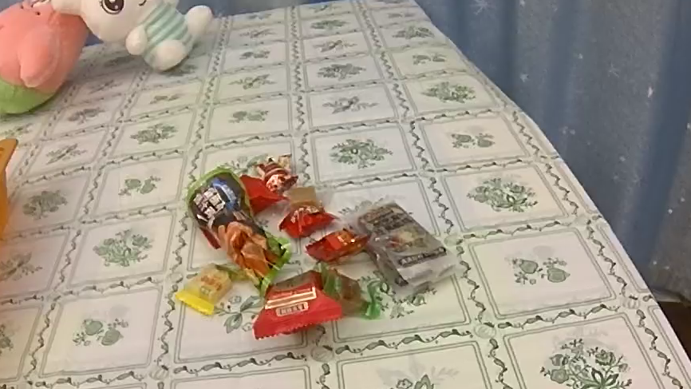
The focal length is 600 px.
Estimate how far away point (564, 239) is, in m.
0.410
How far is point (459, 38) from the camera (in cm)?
94.4
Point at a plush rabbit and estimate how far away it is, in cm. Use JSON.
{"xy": [126, 5], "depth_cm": 64.2}
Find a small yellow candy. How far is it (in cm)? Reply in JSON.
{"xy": [206, 287], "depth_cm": 39.8}
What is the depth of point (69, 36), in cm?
64.7
